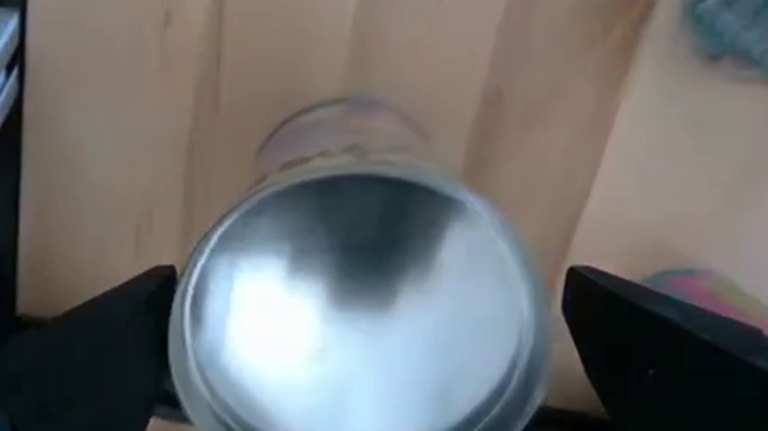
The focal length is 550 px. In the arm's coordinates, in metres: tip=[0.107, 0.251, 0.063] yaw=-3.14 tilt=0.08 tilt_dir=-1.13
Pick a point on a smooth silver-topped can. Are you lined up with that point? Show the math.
Smooth silver-topped can: at (356, 327)
Going straight down, the gripper lands at: (380, 286)
Error right in the picture ≈ -0.005 m
Error up in the picture ≈ -0.004 m
Picture right, in the arm's axes = (cos(yaw), sin(yaw)) = (cos(-3.14), sin(-3.14)) = (-1.000, -0.002)
Picture up, in the arm's axes = (-sin(yaw), cos(yaw)) = (0.002, -1.000)
Move = error right × picture right + error up × picture up = -0.005 × (-1.000, -0.002) + (-0.004) × (0.002, -1.000) = (0.005, 0.004) m
Target = tip + move = (0.107, 0.251) + (0.005, 0.004) = (0.112, 0.255) m
Length of the move = √(0.005² + 0.004²) = 0.006 m
Lined up (within 0.02 m)? 0.006 < 0.02, so yes
